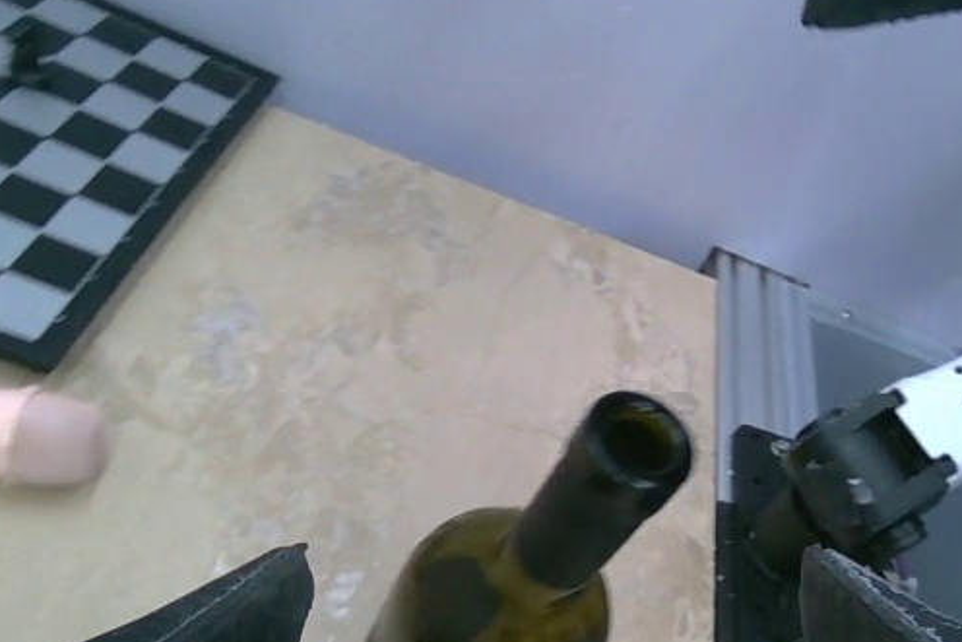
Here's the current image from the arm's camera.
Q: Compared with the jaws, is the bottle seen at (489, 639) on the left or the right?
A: left
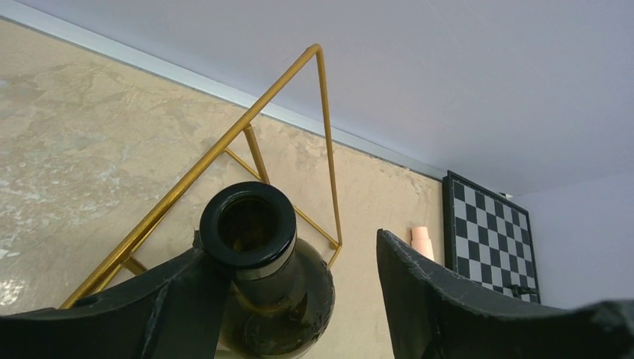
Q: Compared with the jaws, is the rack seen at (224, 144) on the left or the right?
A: left
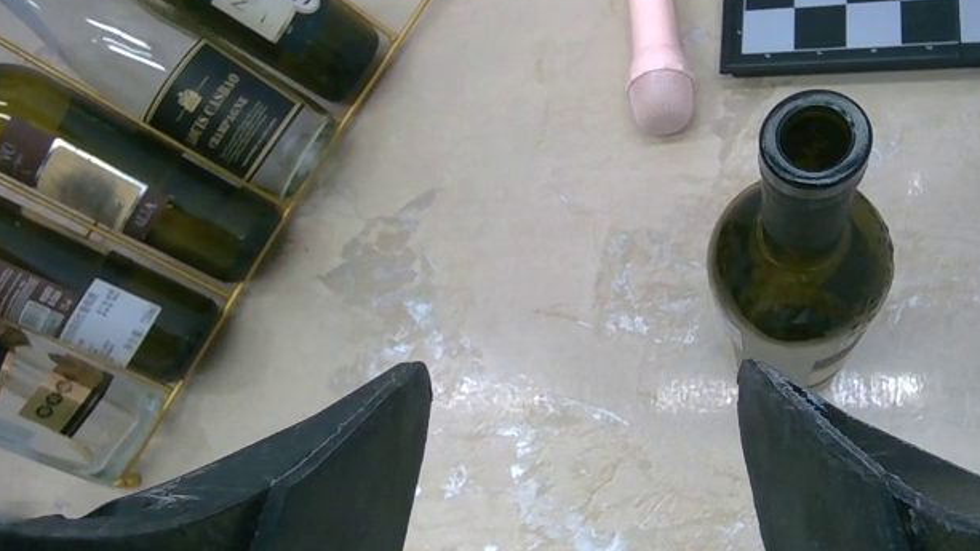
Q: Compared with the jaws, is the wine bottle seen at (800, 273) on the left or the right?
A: right
